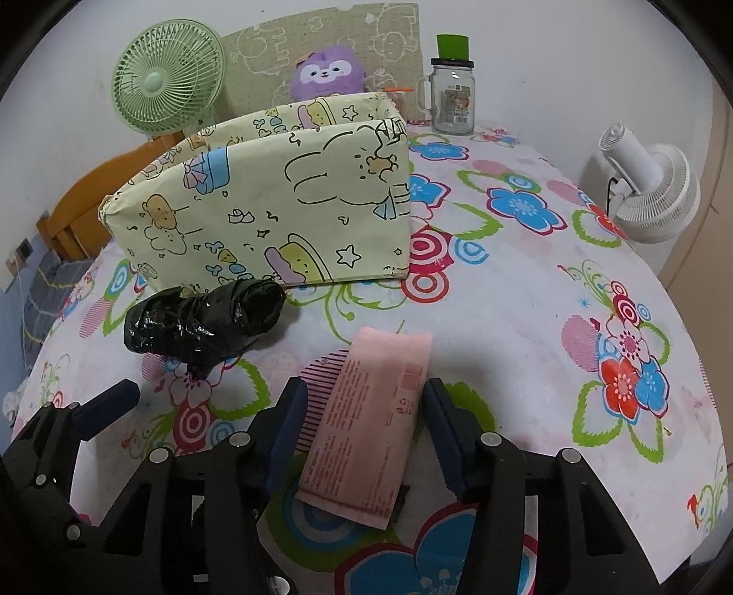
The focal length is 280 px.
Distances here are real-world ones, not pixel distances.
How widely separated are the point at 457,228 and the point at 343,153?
12.7cm

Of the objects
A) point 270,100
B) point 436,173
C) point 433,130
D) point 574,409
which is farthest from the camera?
point 270,100

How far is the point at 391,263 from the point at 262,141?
0.10m

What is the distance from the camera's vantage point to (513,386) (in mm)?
122

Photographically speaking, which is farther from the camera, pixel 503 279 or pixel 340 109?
pixel 340 109

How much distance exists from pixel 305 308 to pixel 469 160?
291 mm

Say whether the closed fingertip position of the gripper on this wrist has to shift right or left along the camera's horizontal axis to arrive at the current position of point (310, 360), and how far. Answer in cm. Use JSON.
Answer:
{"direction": "left", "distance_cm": 2.9}

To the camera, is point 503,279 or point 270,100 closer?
point 503,279

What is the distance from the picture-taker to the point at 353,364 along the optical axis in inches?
5.19

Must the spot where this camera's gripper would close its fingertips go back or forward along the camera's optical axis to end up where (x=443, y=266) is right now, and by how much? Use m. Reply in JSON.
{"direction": "forward", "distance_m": 0.051}

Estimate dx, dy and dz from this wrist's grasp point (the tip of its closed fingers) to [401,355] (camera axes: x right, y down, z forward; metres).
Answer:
(0.017, -0.017, 0.003)

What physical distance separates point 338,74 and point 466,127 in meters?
0.24

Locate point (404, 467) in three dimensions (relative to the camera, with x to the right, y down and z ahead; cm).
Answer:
(1.6, 6.1, 10.0)

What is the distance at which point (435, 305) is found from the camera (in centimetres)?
15.9

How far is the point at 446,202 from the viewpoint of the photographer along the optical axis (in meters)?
0.23

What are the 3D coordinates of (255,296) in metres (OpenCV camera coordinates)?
(-0.053, -0.008, 0.131)

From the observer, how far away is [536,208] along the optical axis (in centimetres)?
22.3

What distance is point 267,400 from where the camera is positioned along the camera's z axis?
0.434 ft

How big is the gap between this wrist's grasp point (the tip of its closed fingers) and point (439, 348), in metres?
0.04

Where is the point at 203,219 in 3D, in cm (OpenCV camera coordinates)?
(-8.8, -5.2, 13.0)

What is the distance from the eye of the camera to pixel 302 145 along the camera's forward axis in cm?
10.6

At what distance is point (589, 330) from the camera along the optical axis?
13.3cm

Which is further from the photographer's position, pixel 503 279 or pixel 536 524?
pixel 503 279

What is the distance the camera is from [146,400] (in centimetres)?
13.5

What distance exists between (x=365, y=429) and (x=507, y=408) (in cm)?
6.7

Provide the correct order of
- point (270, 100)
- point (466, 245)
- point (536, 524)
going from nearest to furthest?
point (536, 524), point (466, 245), point (270, 100)

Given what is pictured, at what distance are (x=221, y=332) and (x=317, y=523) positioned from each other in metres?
0.10
